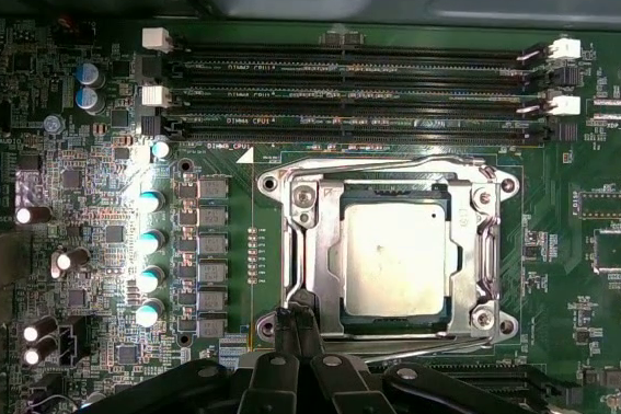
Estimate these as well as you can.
The direct distance between the green motherboard @ x=89, y=242 and the cpu @ x=393, y=257 works out to 4.6 in.
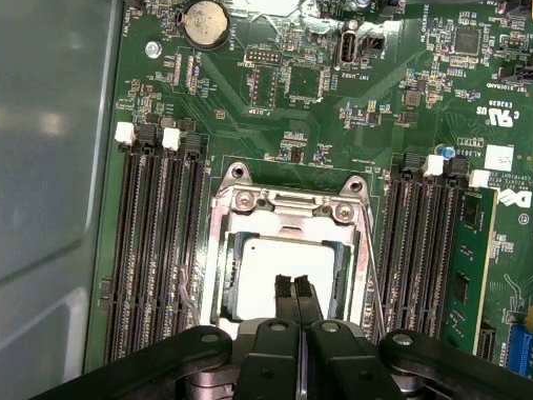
The direct distance between the green motherboard @ x=295, y=84 and the coin battery @ x=206, y=23 works out to 2.0 in.
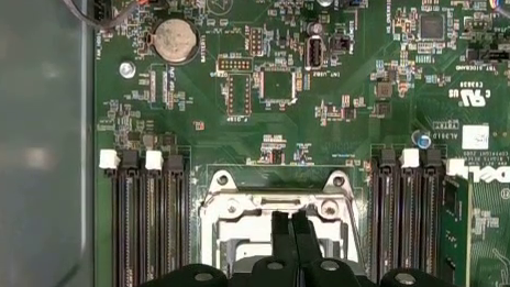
The direct distance between the round coin battery @ x=174, y=39 and the green motherboard @ x=281, y=89 works out to 2.2 in.
